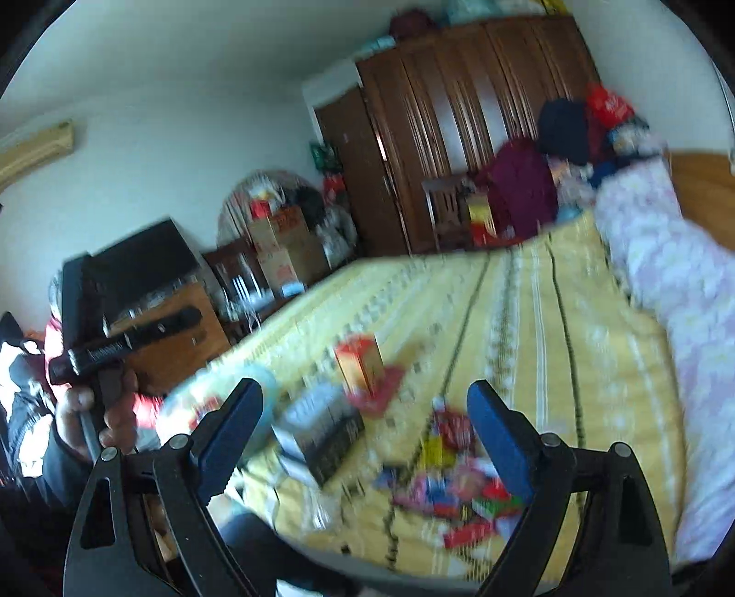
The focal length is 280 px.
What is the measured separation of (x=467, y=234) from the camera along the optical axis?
2035mm

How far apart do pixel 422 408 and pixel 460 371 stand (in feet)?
0.496

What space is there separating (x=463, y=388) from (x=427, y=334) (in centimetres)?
27.4

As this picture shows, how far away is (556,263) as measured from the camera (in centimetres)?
101.8

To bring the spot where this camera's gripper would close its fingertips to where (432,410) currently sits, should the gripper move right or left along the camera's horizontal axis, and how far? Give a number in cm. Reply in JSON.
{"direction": "right", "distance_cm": 14.7}

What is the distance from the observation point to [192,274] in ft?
5.113

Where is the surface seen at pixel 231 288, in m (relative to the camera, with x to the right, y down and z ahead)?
(-1.010, -0.128, 1.925)

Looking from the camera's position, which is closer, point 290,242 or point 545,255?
point 545,255

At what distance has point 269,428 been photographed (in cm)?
60.7

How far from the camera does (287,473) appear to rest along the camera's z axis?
506mm

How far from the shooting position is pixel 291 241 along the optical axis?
2085 mm

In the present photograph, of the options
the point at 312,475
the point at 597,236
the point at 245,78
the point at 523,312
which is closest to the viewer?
the point at 312,475

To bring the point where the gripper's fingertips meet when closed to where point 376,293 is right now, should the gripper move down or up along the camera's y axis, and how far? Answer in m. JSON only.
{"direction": "up", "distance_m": 0.089}

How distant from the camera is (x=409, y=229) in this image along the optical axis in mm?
2404

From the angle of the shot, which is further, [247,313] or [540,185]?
[247,313]

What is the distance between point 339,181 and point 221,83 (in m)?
1.737

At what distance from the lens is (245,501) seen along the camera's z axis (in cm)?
46.1

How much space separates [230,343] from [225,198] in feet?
3.953

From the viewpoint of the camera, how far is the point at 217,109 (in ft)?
6.005

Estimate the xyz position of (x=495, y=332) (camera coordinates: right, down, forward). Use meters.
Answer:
(0.385, 0.080, 0.782)

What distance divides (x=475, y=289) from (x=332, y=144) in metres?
2.595

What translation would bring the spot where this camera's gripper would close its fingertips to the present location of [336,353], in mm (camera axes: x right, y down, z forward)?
(-73, 78, 528)

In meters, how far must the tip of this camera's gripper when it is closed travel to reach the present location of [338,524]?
0.450

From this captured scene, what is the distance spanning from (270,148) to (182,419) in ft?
8.496

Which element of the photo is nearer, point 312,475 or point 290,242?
point 312,475

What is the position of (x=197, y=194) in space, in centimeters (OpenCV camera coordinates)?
(-131.8, -86.4, 177.6)

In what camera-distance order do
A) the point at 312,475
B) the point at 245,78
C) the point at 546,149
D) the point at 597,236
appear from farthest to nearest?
1. the point at 245,78
2. the point at 546,149
3. the point at 597,236
4. the point at 312,475
